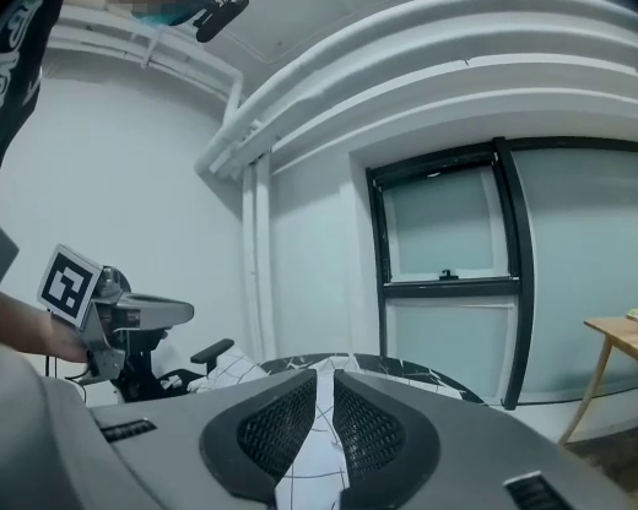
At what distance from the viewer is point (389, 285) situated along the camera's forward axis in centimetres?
119.2

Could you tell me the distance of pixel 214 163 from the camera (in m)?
1.476

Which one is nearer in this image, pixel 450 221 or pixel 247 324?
pixel 450 221

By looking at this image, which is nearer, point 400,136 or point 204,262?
point 400,136

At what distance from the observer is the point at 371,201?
1271 millimetres

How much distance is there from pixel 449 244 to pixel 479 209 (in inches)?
11.65

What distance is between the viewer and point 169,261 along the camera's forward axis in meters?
1.135

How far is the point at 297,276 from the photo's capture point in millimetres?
1315

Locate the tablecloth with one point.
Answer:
[307, 477]

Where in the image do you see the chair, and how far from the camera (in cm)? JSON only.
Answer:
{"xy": [209, 353], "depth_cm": 65.1}

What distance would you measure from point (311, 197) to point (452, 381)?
49.18 inches

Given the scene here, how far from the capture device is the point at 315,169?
49.91 inches

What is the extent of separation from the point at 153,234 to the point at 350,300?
1.415 meters

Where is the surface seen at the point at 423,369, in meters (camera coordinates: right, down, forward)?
(0.325, 0.347, 0.456)

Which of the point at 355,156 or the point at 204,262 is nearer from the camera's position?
the point at 355,156

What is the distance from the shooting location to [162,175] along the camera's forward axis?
113.8cm

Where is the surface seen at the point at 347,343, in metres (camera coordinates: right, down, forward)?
(0.179, 0.550, 1.055)

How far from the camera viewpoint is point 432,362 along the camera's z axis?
101.6 cm

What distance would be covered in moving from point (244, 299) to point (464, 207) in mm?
1840
